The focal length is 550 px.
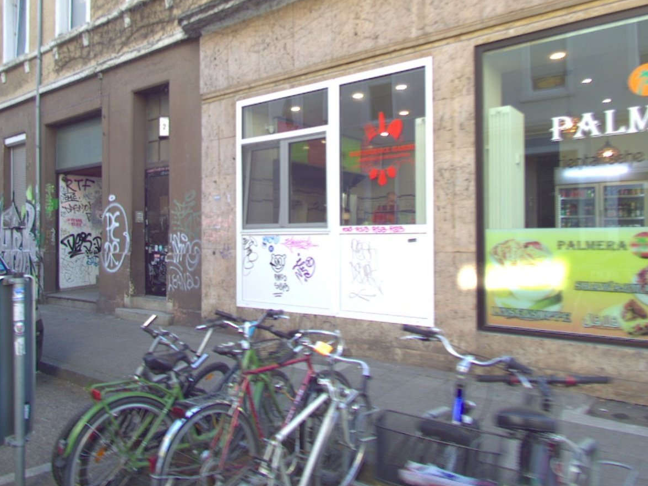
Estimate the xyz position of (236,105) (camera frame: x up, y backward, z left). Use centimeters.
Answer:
(186, -748, 122)

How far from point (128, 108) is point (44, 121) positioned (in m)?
2.91

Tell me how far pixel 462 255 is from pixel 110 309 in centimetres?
633

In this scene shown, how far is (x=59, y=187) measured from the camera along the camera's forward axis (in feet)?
36.3

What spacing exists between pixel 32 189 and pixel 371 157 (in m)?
8.37

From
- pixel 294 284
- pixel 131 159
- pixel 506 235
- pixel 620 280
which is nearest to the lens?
pixel 620 280

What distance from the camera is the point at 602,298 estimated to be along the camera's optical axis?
513cm

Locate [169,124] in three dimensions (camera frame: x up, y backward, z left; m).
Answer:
(1.83, -8.49, 2.47)

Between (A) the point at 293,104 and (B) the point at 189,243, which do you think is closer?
(A) the point at 293,104

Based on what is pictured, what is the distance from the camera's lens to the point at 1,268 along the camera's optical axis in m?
6.12

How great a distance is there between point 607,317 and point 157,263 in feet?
21.8

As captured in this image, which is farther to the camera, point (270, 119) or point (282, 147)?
point (270, 119)

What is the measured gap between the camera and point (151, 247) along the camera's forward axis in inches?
363

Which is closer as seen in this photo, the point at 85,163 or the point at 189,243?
the point at 189,243

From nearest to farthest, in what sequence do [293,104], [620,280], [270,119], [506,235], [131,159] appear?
[620,280]
[506,235]
[293,104]
[270,119]
[131,159]

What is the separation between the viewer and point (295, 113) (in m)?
8.01

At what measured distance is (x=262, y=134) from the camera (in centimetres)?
786

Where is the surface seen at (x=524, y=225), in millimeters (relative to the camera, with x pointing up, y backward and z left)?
(178, -5831, -1989)

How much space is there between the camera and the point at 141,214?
9.23 meters

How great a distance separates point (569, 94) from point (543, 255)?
3.04m

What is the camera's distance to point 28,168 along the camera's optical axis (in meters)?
11.2

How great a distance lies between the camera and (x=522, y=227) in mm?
5466

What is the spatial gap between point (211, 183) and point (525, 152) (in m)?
4.13
